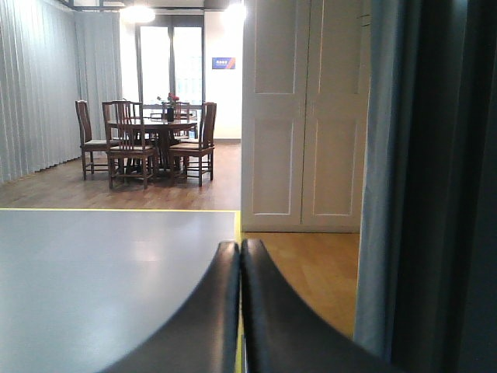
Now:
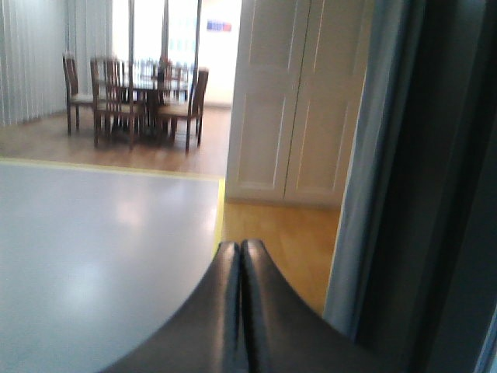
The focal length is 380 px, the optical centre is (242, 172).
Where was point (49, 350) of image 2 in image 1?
out of view
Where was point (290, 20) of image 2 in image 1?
[291, 47]
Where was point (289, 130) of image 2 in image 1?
[300, 154]
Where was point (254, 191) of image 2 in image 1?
[270, 219]
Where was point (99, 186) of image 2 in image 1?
[114, 225]
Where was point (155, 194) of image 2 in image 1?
[171, 230]
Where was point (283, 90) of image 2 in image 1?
[290, 115]
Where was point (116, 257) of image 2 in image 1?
[134, 295]
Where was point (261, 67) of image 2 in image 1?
[266, 95]
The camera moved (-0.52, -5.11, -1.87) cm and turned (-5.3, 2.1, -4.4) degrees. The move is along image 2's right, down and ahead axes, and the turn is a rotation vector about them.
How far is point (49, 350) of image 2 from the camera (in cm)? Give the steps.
In image 1: out of view, so can't triangulate
Depth: about 146.5 cm
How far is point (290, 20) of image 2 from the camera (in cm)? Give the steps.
In image 1: (291, 47)
Lens distortion: small
With the camera's turn undone = (291, 47) rotated by (5.3, -2.1, 4.4) degrees = (289, 11)
Disparity in y = 11 - 20 = -9 px, too small to triangulate
Depth: about 241.7 cm
